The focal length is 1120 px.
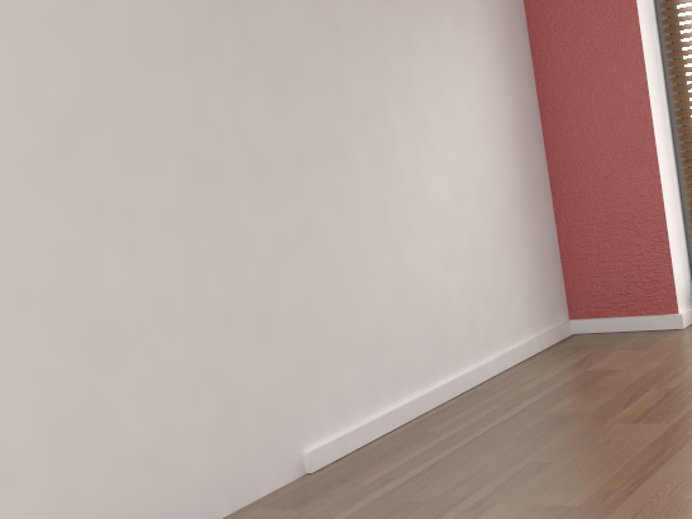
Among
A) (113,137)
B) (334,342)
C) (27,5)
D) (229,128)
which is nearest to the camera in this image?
(27,5)

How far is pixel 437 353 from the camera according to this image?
3.96 metres

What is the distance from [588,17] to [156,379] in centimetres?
259

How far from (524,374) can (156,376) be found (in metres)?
1.74

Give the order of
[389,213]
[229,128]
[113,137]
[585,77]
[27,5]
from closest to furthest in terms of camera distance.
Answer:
[27,5] < [113,137] < [229,128] < [389,213] < [585,77]

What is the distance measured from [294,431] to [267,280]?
0.45 meters

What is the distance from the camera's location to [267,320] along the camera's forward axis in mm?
3246

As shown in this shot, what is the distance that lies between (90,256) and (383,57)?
1479 mm

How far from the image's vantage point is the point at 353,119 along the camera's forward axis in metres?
3.66

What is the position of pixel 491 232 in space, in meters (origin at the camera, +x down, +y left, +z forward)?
(-0.11, -0.57, 4.34)

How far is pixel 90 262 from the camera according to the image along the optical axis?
275 centimetres

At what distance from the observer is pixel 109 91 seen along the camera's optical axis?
283 cm

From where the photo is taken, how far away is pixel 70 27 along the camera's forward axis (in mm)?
2753

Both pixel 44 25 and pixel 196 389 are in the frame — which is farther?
pixel 196 389

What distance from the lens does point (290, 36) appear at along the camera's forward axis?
3429mm

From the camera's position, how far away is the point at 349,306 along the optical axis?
11.7ft

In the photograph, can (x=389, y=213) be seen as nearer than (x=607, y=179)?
Yes

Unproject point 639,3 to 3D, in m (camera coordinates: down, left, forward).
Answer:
(-1.04, -1.19, 4.46)

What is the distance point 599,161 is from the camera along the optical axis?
4643 millimetres

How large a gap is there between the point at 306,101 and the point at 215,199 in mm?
535

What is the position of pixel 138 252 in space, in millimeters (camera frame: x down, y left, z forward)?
(-18, 518, 2872)

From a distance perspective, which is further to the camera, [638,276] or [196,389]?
[638,276]

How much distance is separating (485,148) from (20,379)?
230 cm
